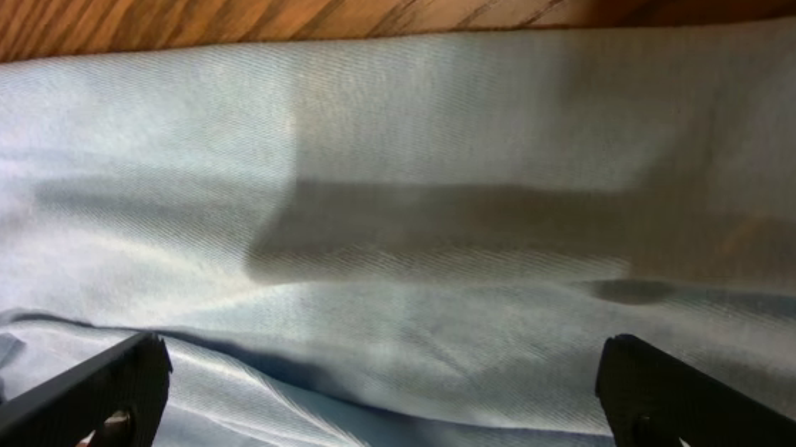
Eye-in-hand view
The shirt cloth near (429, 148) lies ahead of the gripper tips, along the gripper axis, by 33 mm.
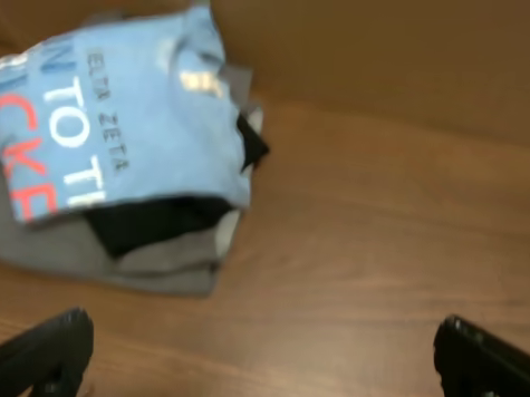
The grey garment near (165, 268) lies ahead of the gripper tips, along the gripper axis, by 214 mm.
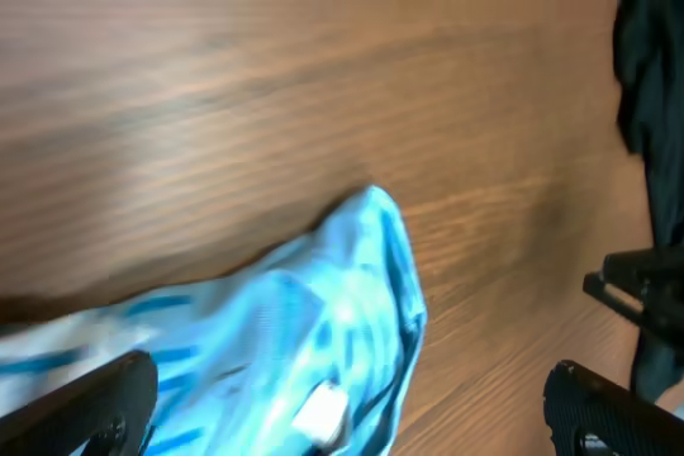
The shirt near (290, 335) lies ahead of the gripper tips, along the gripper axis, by 97 mm.
